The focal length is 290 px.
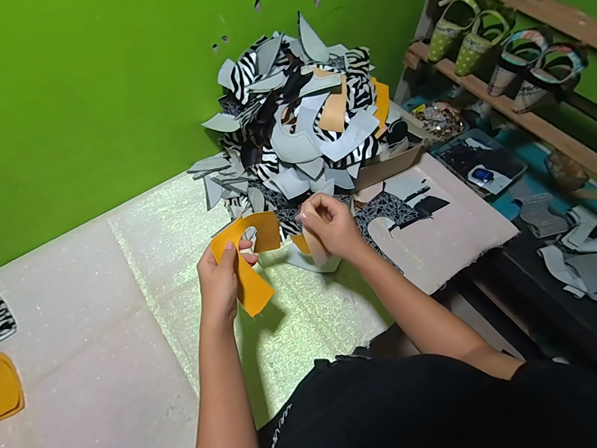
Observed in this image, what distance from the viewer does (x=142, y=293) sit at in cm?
62.0

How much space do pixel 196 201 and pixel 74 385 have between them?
440mm

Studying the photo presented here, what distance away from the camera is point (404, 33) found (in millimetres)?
890

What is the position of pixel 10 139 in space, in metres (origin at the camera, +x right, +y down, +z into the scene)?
(-0.497, -0.146, 0.496)

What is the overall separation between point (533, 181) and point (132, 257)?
1.174 metres

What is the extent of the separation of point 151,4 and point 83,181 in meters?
0.391

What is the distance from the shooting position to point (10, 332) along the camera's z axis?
0.585m

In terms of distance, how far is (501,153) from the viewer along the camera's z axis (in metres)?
0.894

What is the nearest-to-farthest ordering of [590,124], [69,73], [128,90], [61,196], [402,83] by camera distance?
[69,73] < [128,90] < [61,196] < [590,124] < [402,83]

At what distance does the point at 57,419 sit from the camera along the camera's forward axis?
0.528 metres

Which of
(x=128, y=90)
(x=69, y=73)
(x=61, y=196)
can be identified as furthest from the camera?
(x=61, y=196)

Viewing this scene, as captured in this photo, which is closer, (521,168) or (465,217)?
(465,217)

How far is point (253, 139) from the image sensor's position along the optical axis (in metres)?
0.680

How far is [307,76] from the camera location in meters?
0.582

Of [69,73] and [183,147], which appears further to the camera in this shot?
[183,147]

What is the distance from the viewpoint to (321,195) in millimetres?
420

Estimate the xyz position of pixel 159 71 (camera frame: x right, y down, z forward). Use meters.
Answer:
(-0.269, -0.294, 0.556)

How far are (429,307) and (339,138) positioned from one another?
36.8 cm

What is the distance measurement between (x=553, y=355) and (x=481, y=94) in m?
0.936

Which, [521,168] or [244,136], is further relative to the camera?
[521,168]

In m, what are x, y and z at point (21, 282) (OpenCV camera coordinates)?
(-0.609, 0.129, 0.632)

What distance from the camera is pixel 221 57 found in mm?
599

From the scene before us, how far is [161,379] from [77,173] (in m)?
0.461
